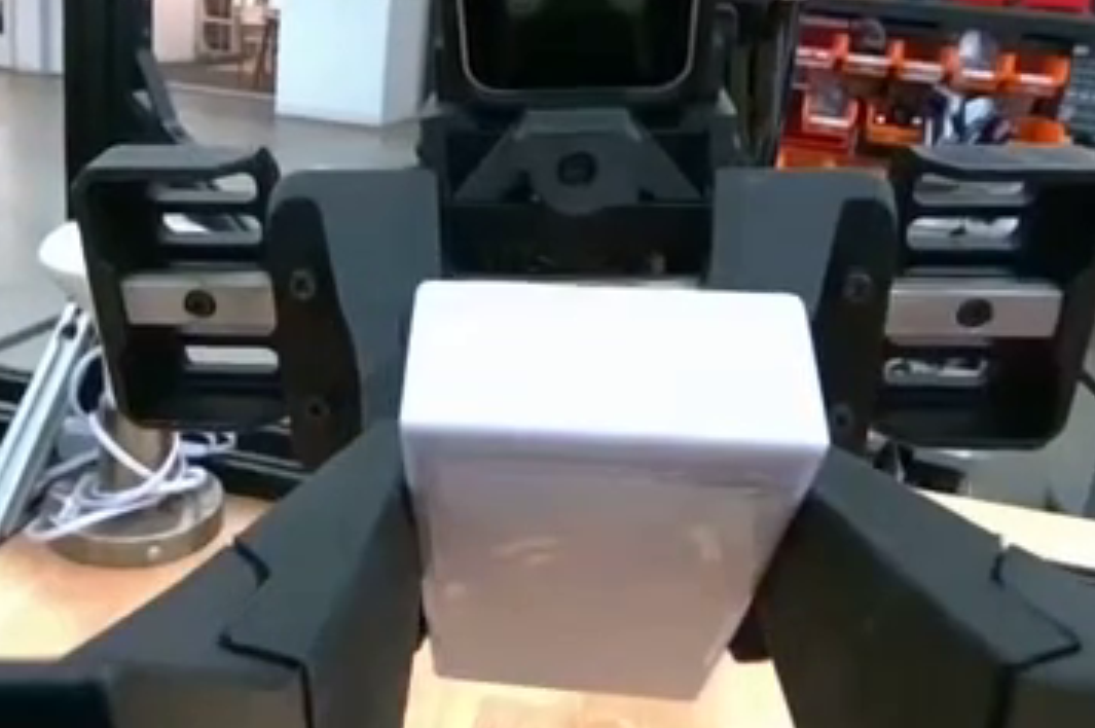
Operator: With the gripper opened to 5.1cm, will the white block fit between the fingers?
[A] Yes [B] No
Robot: [A]
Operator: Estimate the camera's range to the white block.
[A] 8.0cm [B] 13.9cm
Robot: [A]
